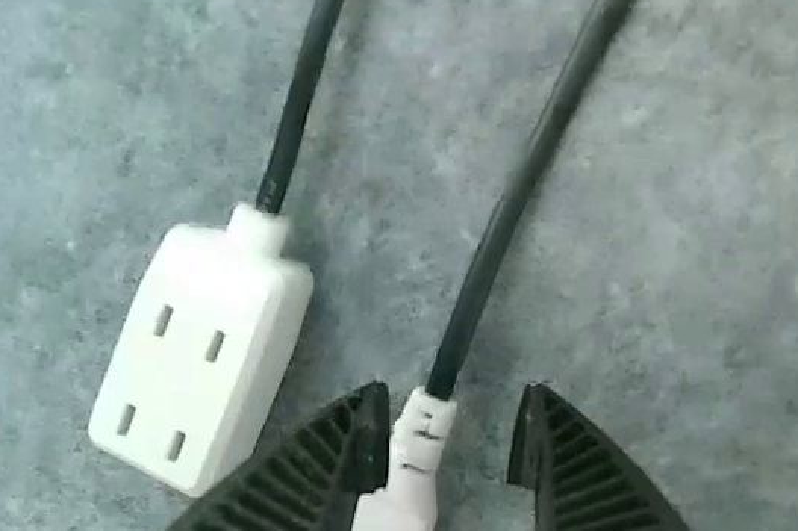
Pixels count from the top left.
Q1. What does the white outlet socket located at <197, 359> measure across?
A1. approximately 1.3 inches

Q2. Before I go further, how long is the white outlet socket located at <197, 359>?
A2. approximately 2.2 inches

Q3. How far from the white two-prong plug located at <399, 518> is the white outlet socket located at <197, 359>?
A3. approximately 2.0 inches

